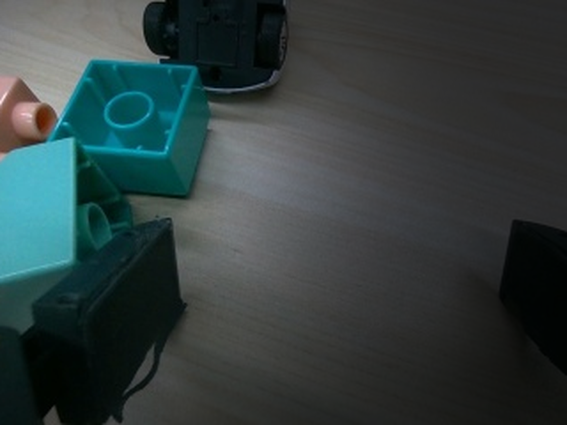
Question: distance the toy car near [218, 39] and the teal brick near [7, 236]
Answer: 3.1 inches.

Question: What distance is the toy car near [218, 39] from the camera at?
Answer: 4.7 inches.

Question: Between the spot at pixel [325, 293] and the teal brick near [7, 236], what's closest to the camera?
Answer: The teal brick near [7, 236].

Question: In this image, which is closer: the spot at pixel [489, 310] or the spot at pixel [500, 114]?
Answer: The spot at pixel [489, 310].

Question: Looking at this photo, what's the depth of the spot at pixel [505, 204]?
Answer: 4.3 inches.

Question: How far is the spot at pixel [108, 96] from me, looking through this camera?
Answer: 4.6 inches.

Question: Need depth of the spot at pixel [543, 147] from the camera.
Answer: 4.7 inches.

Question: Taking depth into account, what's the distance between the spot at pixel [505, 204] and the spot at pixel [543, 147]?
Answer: 1.1 inches.

